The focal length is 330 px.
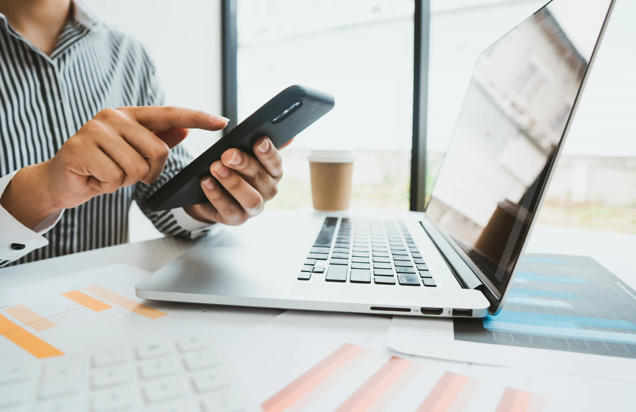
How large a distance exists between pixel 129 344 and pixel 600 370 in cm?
30

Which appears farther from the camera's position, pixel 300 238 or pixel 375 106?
pixel 375 106

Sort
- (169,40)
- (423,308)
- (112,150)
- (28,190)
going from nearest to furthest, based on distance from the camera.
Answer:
(423,308), (112,150), (28,190), (169,40)

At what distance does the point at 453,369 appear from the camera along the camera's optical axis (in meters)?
0.22

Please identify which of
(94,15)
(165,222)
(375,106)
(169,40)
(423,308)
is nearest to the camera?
(423,308)

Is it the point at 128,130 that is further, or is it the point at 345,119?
the point at 345,119

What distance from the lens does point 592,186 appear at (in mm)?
1864

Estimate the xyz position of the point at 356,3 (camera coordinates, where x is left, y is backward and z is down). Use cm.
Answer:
(-17, -150, -92)

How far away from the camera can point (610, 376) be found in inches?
8.2

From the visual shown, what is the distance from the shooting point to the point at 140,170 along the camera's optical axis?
1.20ft

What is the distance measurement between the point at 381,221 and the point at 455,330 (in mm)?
355

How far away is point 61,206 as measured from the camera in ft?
1.44

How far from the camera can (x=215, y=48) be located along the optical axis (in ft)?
4.85

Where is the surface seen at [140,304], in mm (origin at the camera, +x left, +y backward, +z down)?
(167, -313, 93)

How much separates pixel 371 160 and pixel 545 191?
1.46 metres

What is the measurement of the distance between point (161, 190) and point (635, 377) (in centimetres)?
43

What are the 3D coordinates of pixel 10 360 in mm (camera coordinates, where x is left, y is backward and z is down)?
(203, -219, 102)

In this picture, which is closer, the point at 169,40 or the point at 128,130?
the point at 128,130

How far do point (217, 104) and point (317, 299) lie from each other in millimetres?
1410

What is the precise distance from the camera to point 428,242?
0.47m

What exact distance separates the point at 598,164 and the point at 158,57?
2241 millimetres

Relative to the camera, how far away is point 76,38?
639 mm

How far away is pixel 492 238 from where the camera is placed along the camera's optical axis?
12.9 inches
